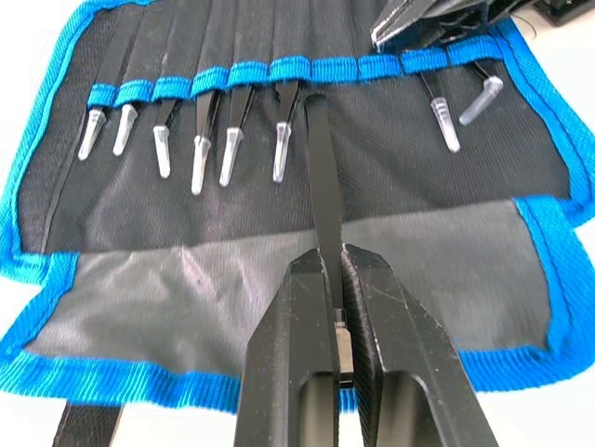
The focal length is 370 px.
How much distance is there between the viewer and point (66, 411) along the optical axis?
10.1cm

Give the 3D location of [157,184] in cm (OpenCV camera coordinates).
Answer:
(-5.2, -1.3, 13.5)

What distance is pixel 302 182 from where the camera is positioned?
0.128 metres

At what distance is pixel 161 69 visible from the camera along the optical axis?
163 mm

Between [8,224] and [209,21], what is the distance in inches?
4.87

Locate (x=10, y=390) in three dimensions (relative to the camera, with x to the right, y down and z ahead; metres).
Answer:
(-0.076, 0.045, 0.095)

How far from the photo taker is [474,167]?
0.123 meters

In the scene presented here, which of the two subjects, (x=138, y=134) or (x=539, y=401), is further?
(x=138, y=134)

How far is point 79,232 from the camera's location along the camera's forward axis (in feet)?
0.421

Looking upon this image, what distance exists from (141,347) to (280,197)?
63 mm

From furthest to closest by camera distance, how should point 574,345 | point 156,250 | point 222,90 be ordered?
point 222,90 > point 156,250 > point 574,345

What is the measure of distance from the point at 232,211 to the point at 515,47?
13.0 centimetres

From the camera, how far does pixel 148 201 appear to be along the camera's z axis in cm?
13.1

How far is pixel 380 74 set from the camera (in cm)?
14.7

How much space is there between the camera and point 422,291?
104 mm

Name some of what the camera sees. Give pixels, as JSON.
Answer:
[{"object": "blue band", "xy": [296, 72]}]

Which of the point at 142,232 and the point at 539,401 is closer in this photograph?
the point at 539,401

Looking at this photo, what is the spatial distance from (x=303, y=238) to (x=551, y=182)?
0.267 feet
